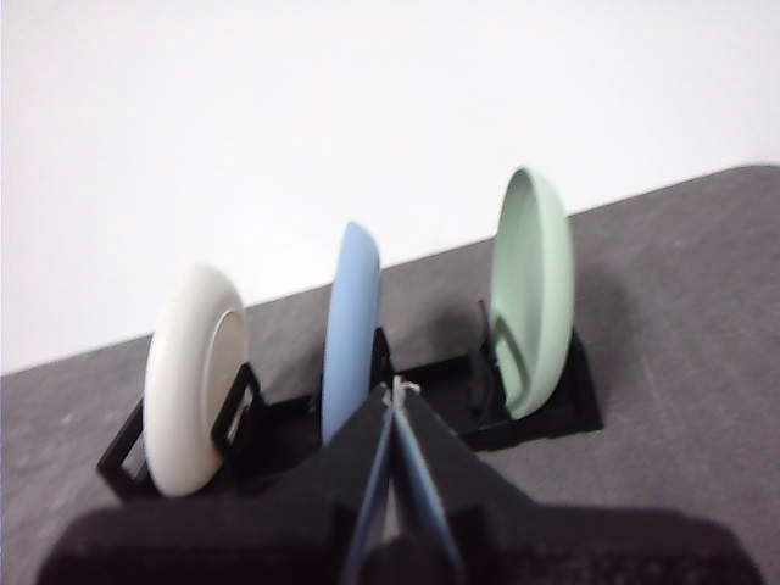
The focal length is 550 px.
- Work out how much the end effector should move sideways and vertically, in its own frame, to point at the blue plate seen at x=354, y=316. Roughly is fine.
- 3 centimeters to the left and 8 centimeters down.
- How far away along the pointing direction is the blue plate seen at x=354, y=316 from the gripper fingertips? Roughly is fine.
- 24 centimeters.
